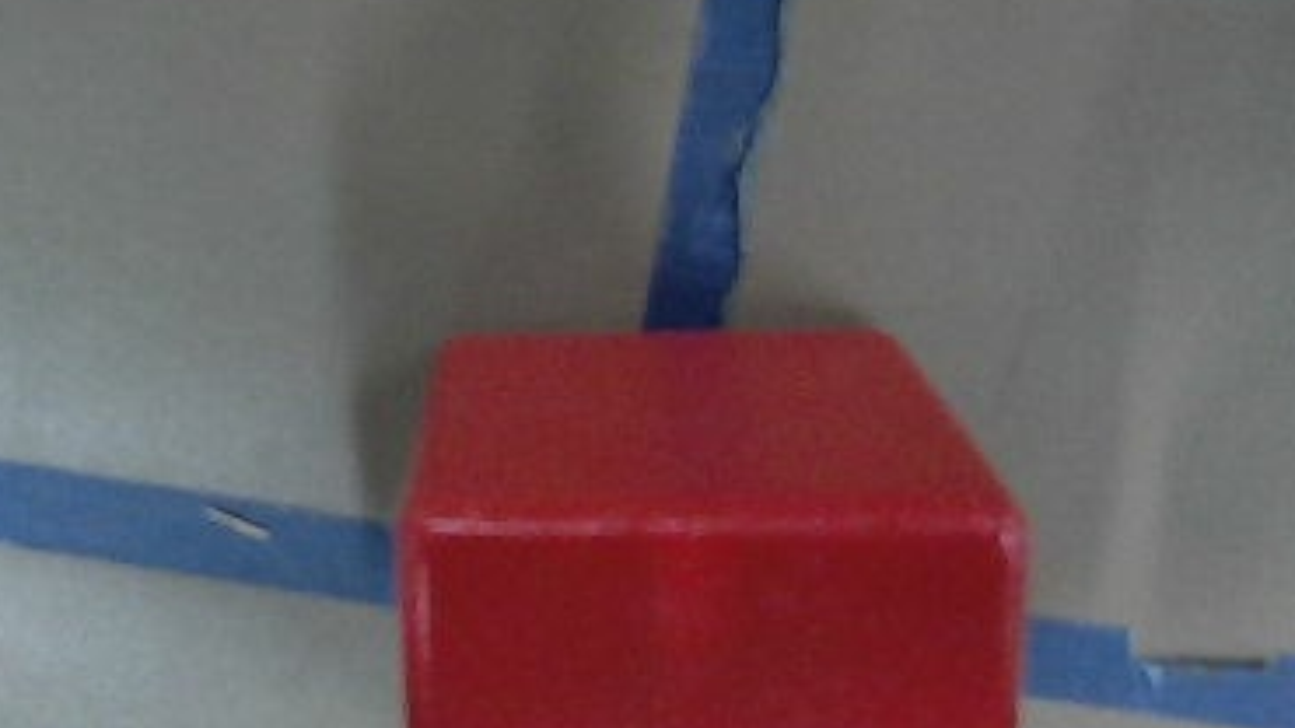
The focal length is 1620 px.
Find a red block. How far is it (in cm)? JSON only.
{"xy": [715, 561], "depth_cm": 12.3}
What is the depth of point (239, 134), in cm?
16.7
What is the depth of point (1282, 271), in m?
0.168
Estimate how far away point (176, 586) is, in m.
0.180
